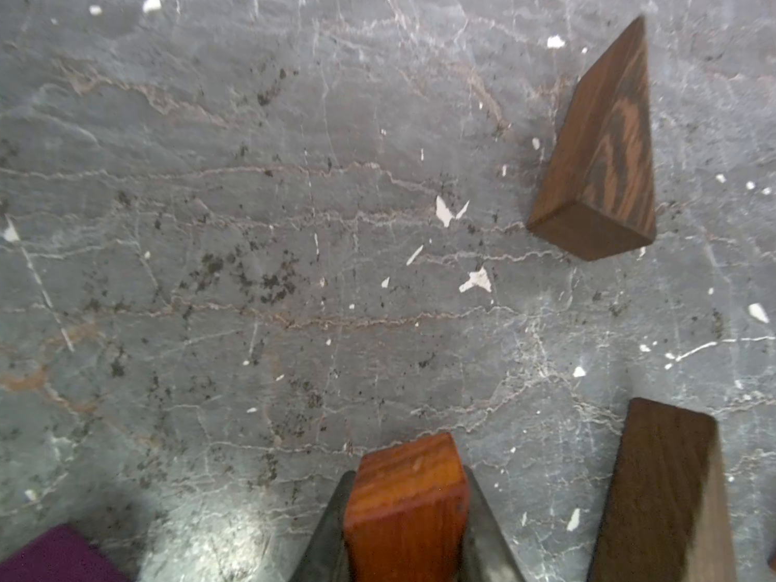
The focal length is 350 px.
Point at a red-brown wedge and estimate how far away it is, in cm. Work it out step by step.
Position in the image: (406, 537)
Endpoints: (343, 527), (466, 527)
Size in the image = 466 − 343 = 123 px
Actual size ≈ 2.4 cm
Depth = focal length × actual size ÷ size in the image = 350 × 2.4 ÷ 123 = 6.8 cm
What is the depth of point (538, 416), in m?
0.115
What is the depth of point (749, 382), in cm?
12.8
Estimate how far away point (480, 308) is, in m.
0.115
